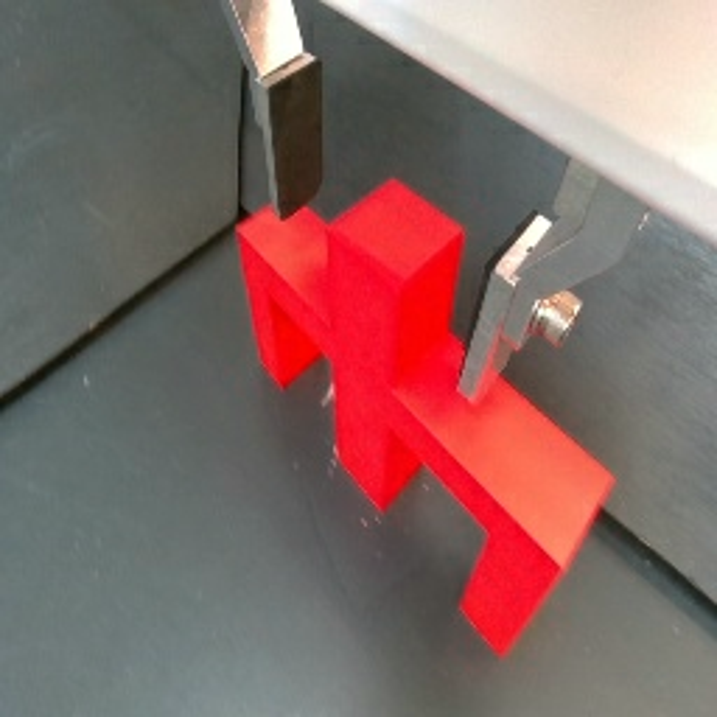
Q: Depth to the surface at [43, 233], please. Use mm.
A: 233mm
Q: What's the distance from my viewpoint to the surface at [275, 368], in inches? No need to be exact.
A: 9in
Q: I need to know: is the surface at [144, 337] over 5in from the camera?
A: Yes
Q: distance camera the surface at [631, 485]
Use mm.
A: 184mm
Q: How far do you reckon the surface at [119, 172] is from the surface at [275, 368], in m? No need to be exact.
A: 0.13m
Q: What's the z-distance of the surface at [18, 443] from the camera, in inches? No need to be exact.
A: 9in
